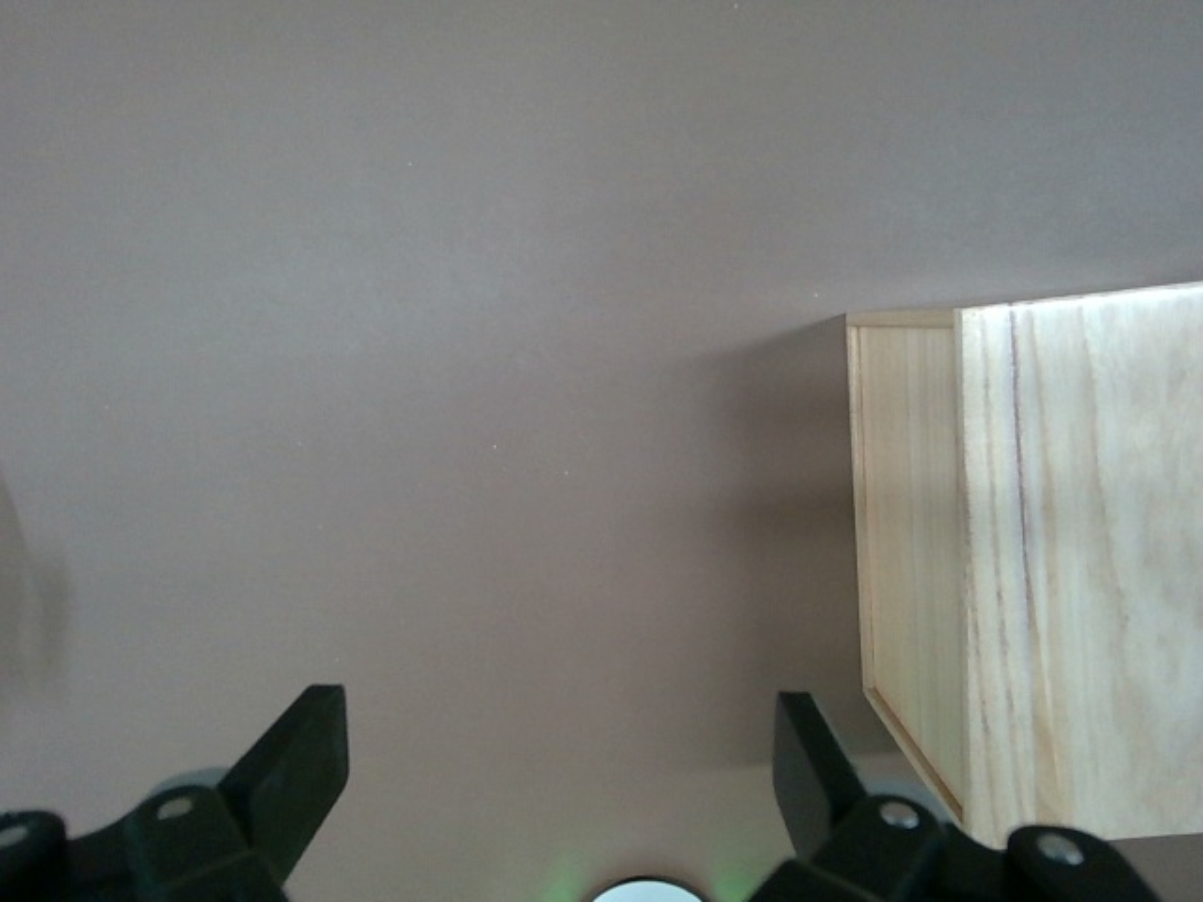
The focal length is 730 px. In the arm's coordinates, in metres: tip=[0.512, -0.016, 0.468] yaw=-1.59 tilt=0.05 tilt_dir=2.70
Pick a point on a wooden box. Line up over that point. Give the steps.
Wooden box: at (1029, 433)
Where the gripper would land: (608, 455)
Offset right in the picture ≈ 0.245 m
Offset up in the picture ≈ 0.039 m
Picture right, in the arm's axes = (cos(yaw), sin(yaw)) = (cos(-1.59), sin(-1.59)) = (-0.019, -1.000)
Picture up, in the arm's axes = (-sin(yaw), cos(yaw)) = (1.000, -0.019)
Move = offset right × picture right + offset up × picture up = 0.245 × (-0.019, -1.000) + 0.039 × (1.000, -0.019) = (0.034, -0.246) m
New position = tip + move = (0.512, -0.016) + (0.034, -0.246) = (0.546, -0.262) m
Length of the move = √(0.034² + (-0.246)²) = 0.248 m
Lined up before moving (within 0.02 m)? 0.248 ≥ 0.02, so no
